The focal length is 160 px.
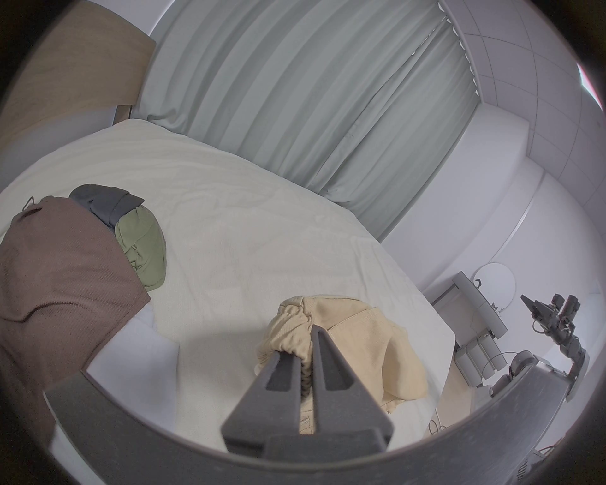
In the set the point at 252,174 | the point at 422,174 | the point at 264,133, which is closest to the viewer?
the point at 252,174

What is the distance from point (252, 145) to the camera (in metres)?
0.98

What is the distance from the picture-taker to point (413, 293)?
0.82 m

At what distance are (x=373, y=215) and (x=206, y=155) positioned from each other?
171.5 cm

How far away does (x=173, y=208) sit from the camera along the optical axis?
1.024 feet

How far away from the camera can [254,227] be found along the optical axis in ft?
1.46

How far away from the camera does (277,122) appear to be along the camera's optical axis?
0.92 meters

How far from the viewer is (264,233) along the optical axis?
17.81 inches

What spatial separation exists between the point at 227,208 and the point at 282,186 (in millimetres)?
584

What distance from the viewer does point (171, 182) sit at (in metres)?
0.37

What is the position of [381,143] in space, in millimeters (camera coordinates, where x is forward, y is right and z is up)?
(1216, 688, 870)

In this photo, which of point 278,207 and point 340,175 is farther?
point 340,175

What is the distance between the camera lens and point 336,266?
537mm

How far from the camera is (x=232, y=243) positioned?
0.35 m

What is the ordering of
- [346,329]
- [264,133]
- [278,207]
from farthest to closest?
[264,133], [278,207], [346,329]

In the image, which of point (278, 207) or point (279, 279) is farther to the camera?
point (278, 207)

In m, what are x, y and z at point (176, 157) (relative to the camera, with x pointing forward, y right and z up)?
(0.485, -0.482, 0.328)

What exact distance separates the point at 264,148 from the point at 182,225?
0.95 meters

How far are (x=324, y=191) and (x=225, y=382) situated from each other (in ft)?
4.78

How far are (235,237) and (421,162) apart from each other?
205.1 cm

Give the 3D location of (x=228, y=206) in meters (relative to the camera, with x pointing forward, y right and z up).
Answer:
(0.451, -0.217, 0.108)

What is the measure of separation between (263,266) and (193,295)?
16.0cm

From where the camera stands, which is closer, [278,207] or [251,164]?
[278,207]
